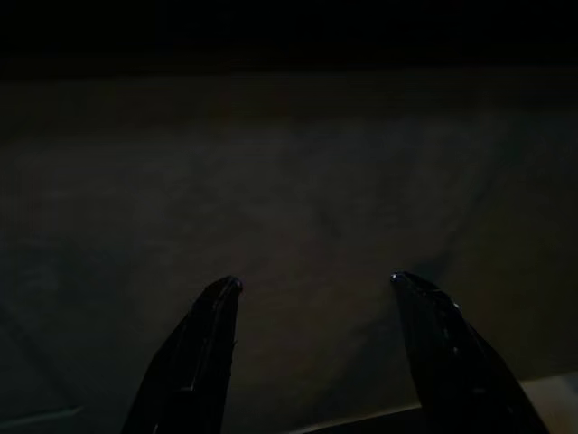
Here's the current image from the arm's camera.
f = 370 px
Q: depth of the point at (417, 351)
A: 9.6 cm
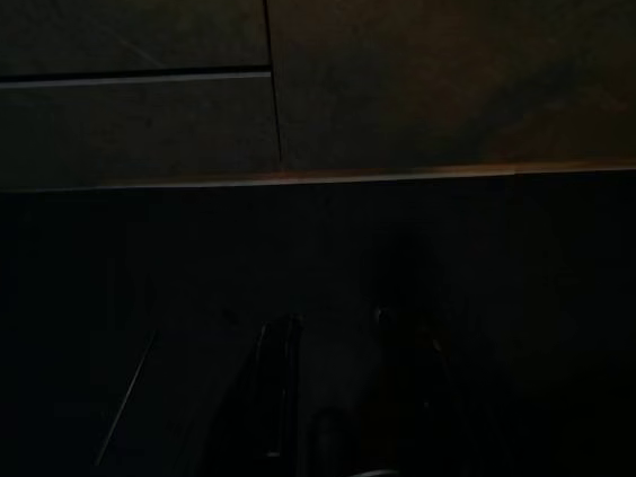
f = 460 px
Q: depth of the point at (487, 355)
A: 68.4 cm
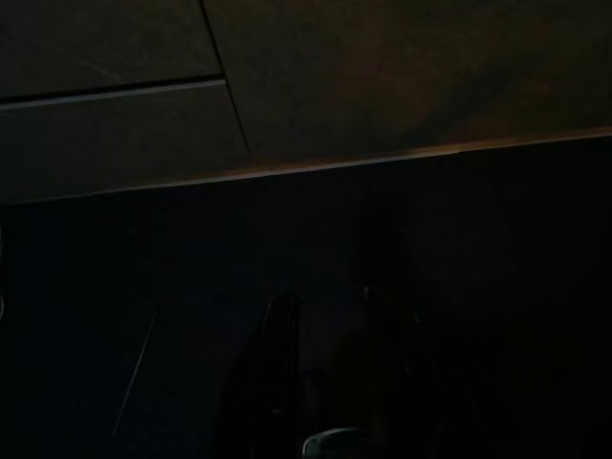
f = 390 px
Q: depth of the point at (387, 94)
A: 44.7 cm
